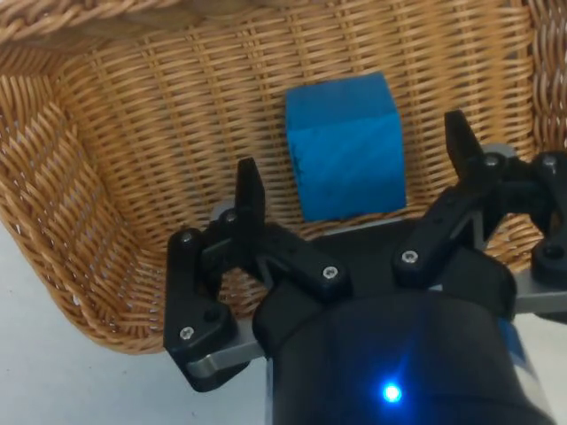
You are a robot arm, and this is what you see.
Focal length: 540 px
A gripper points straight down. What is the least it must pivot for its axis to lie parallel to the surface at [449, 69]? 88 deg
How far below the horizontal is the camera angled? 57 deg
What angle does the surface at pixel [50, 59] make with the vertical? 25 deg
